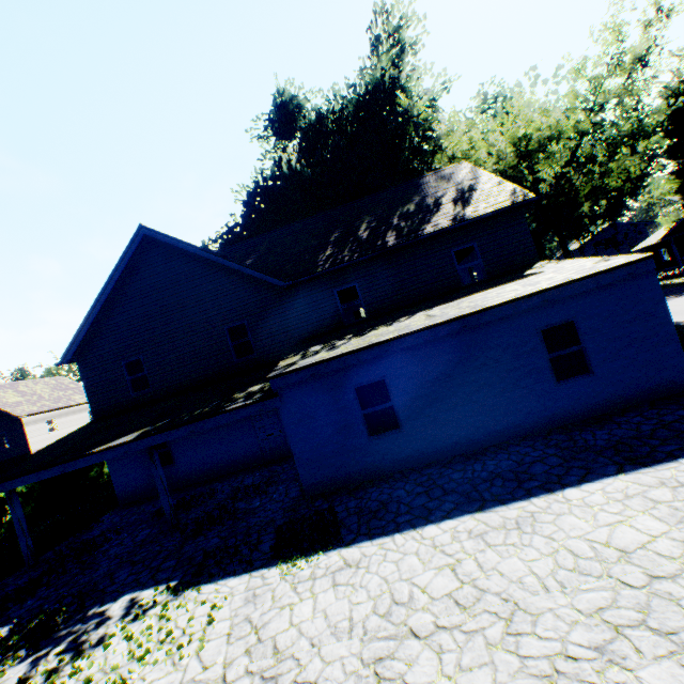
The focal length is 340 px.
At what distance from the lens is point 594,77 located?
1734cm

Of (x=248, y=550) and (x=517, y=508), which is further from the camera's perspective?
(x=248, y=550)

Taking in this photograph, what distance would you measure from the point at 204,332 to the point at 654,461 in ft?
48.3

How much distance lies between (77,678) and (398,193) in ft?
64.1

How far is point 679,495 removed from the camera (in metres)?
5.00

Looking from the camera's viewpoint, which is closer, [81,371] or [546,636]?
[546,636]

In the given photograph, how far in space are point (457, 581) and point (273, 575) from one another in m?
3.39

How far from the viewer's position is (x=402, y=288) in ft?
46.0

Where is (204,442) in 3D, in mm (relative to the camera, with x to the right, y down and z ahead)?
(-5983, 4400, 14898)

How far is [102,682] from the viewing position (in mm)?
4973

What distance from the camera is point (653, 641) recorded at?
127 inches

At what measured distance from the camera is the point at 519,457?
7711 mm

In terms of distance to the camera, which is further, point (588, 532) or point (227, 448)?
point (227, 448)

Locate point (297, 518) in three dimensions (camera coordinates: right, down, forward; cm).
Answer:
(-105, 419, 810)

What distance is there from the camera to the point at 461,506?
21.5 feet

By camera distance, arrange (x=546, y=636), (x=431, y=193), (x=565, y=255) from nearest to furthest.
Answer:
(x=546, y=636) < (x=431, y=193) < (x=565, y=255)

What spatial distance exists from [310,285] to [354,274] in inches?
75.0

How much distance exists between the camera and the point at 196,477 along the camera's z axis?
14.9 m

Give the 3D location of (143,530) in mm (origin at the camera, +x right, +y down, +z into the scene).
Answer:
(-6340, 6033, 10938)

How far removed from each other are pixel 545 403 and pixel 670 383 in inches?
118

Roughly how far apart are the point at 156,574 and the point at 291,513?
318cm

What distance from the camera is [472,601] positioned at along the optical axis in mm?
4320

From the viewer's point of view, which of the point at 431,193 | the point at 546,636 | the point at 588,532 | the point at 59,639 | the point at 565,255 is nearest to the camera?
the point at 546,636
